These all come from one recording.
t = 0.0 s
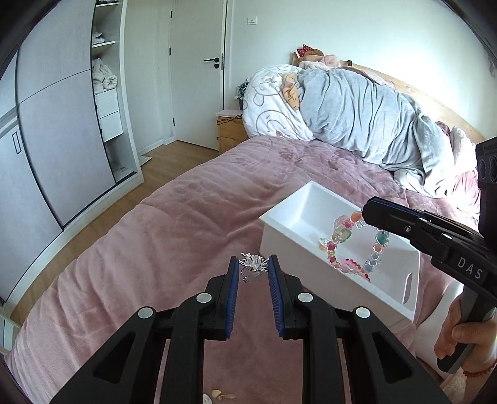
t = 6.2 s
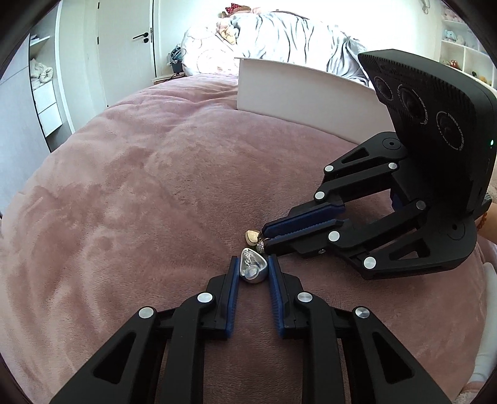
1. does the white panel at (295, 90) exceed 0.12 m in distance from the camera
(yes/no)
Yes.
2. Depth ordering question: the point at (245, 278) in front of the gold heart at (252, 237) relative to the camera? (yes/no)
Yes.
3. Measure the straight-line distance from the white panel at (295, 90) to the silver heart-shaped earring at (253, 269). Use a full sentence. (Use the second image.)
Taking depth into account, the white panel at (295, 90) and the silver heart-shaped earring at (253, 269) are 0.265 m apart.
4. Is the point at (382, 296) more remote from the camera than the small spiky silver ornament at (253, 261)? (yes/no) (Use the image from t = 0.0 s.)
Yes.
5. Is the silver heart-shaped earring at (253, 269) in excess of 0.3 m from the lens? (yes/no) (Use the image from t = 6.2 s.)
No.
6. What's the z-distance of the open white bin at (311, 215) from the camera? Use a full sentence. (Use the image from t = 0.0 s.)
The picture puts the open white bin at (311, 215) at a depth of 0.424 m.
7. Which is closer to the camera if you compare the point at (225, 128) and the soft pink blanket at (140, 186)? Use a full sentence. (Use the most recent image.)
Measured from the camera, the closer of the point at (225, 128) and the soft pink blanket at (140, 186) is the soft pink blanket at (140, 186).
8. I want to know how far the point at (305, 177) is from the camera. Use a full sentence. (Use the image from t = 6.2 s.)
The estimated depth of the point at (305, 177) from the camera is 0.171 m.
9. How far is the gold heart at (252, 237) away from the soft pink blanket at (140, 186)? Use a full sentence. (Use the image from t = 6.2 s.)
The segment joining the gold heart at (252, 237) and the soft pink blanket at (140, 186) has a length of 0.104 m.
